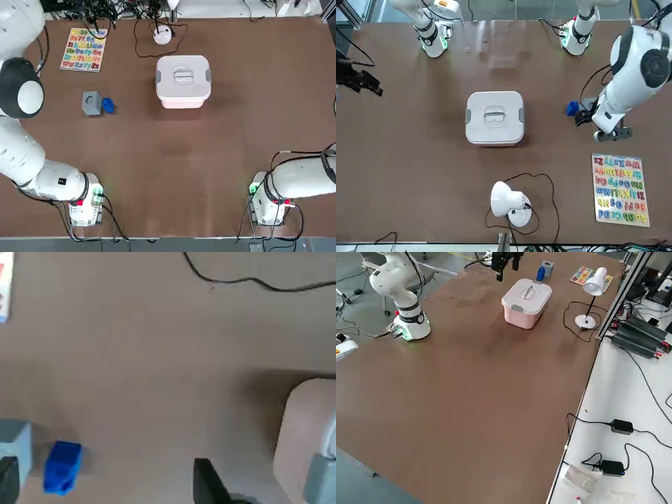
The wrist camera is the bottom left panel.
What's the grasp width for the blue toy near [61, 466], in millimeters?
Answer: 55 mm
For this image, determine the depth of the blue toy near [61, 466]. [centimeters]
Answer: 44 cm
